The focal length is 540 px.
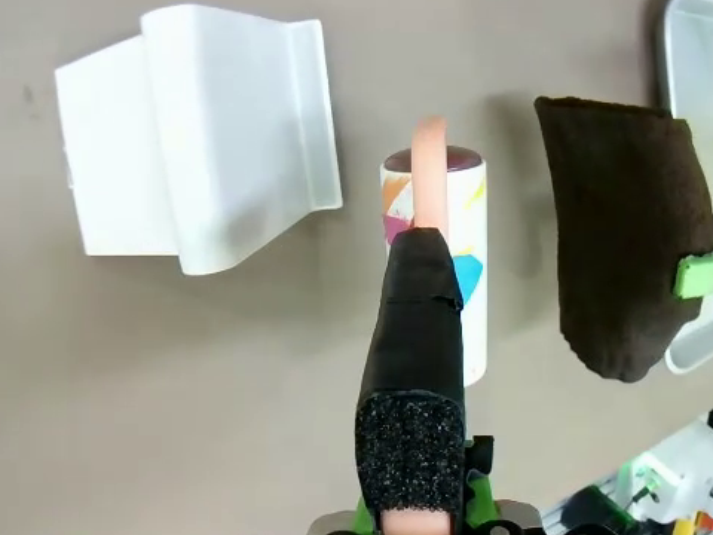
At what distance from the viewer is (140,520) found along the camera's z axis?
32.5cm

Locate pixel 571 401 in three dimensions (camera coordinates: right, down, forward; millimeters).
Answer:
(194, 120, 450)

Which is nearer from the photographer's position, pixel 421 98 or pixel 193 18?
pixel 193 18

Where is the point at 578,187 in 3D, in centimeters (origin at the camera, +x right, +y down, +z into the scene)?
(12.7, -4.7, 29.1)

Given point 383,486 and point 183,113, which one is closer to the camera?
point 383,486

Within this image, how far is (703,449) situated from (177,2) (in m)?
0.874

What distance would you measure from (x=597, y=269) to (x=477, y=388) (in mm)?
150

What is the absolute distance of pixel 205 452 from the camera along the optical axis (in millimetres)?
332

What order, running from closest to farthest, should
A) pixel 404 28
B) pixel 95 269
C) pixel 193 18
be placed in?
pixel 193 18 → pixel 95 269 → pixel 404 28

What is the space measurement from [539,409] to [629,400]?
0.129m

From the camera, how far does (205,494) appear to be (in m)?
0.338

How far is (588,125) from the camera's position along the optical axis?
27.3 centimetres

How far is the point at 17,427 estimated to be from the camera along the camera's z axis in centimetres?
27.8

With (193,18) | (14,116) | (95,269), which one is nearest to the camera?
(193,18)

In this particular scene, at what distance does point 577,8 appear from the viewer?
0.353 m

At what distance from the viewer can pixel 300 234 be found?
320 millimetres

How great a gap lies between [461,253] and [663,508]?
0.816m

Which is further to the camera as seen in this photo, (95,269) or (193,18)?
(95,269)

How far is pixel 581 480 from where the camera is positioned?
0.491 m

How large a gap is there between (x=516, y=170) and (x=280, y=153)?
0.184 m

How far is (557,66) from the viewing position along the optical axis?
0.359 m

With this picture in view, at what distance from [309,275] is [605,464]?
395mm

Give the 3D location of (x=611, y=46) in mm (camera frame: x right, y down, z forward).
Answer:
(201, -179, 373)
